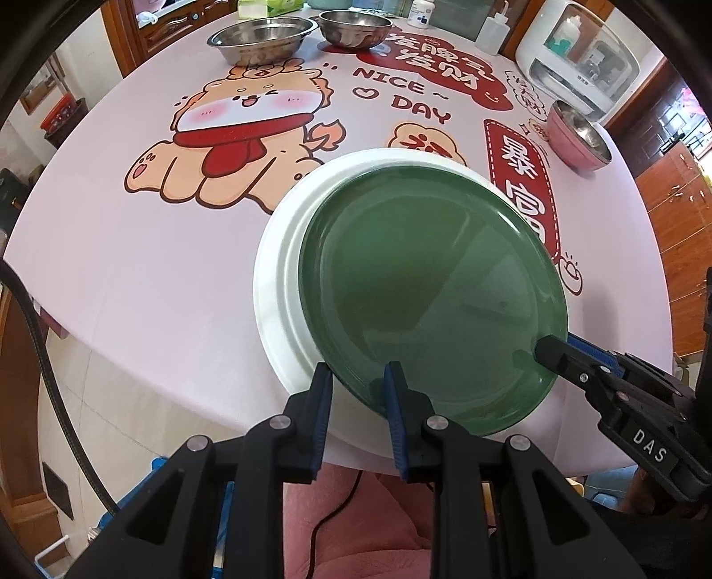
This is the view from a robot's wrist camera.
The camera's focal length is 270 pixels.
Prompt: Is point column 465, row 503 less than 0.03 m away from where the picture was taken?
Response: No

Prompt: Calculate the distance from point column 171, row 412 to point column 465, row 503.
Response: About 180 mm.

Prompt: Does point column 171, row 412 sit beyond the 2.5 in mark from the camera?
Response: Yes

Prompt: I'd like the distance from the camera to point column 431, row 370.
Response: The camera is 136 mm from point column 431, row 370.

